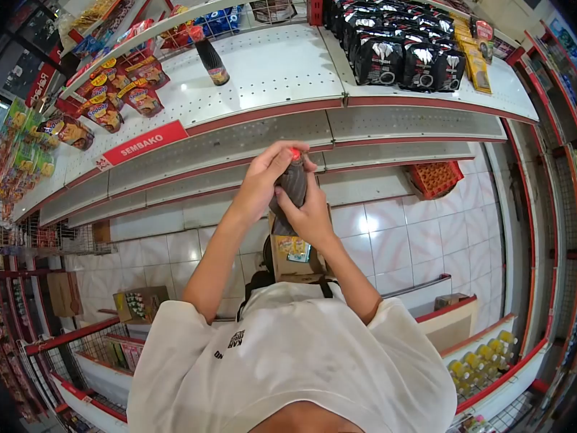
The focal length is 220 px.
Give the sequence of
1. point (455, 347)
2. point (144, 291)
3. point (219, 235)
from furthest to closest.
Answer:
point (144, 291)
point (455, 347)
point (219, 235)

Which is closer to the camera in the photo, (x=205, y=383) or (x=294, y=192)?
(x=205, y=383)

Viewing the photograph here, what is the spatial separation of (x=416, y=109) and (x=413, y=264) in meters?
1.14

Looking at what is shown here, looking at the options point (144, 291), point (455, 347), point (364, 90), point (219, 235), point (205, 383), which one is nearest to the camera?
point (205, 383)

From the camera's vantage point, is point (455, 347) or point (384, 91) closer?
point (384, 91)

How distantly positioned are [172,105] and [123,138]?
0.17m

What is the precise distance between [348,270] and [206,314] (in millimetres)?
273

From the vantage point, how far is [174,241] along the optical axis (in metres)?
1.48

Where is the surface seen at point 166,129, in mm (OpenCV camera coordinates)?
(-275, -196, 419)

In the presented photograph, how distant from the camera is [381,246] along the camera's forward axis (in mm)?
1438

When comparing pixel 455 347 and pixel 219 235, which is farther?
pixel 455 347

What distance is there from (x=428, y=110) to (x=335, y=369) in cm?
85.9

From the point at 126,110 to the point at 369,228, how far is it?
1.45m

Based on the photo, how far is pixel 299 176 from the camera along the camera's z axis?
32.1 cm

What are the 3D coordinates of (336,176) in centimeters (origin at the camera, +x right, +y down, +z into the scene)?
(27.2, -23.0, 123.4)

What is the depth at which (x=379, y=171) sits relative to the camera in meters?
1.27

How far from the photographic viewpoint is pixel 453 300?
1226 millimetres

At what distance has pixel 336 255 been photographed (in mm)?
365

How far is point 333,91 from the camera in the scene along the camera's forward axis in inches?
16.10

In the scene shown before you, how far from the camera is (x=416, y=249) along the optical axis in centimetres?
140.8

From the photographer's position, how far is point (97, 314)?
153.4 centimetres

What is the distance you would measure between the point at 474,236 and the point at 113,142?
228.4 centimetres

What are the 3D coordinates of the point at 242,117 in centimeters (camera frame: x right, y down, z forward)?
(-9.7, -20.9, 43.0)
